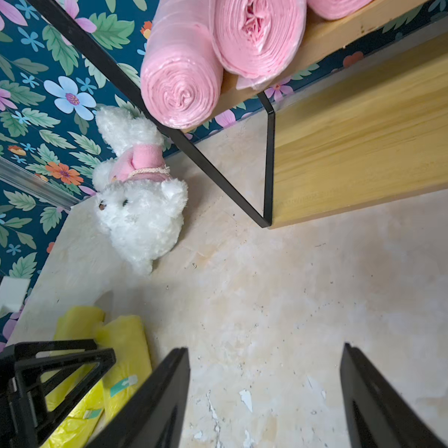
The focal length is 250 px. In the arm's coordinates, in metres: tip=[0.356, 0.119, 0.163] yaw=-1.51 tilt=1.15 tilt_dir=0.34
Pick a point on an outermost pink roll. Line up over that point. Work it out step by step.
Outermost pink roll: at (182, 69)
Spot straight below the gripper: (363, 387)
Gap right in the picture ≈ -0.019 m
Gap up in the picture ≈ 0.124 m
Picture right, in the arm's axes = (cos(yaw), sin(yaw)) = (cos(-1.51), sin(-1.51)) = (0.061, -0.998)
Picture up, in the arm's axes = (-sin(yaw), cos(yaw)) = (0.998, 0.061)
Move = gap right × picture right + gap up × picture up = -0.019 × (0.061, -0.998) + 0.124 × (0.998, 0.061) = (0.123, 0.027) m
New position = tip + move = (0.356, 0.119) + (0.123, 0.027) = (0.479, 0.146) m
Distance to move = √(0.123² + 0.027²) = 0.126 m
Lined up before the move (within 0.02 m)? 0.126 ≥ 0.02, so no
